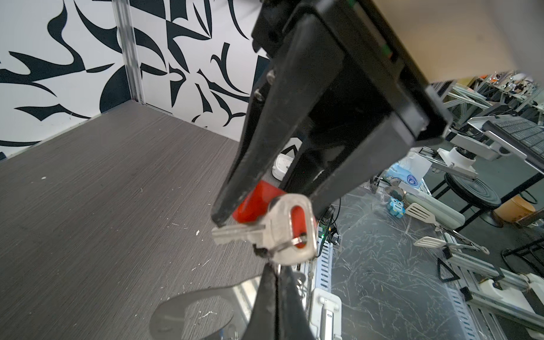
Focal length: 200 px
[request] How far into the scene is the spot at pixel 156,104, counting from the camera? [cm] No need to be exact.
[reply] About 85 centimeters.
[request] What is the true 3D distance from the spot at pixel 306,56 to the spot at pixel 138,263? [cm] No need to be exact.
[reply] About 49 centimeters.
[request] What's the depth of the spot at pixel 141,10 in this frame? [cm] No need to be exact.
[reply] About 65 centimeters.
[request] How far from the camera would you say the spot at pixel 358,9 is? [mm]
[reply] About 68 millimeters.
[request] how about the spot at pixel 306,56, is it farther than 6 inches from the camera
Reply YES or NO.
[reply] NO.
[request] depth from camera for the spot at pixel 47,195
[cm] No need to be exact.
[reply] About 46 centimeters.
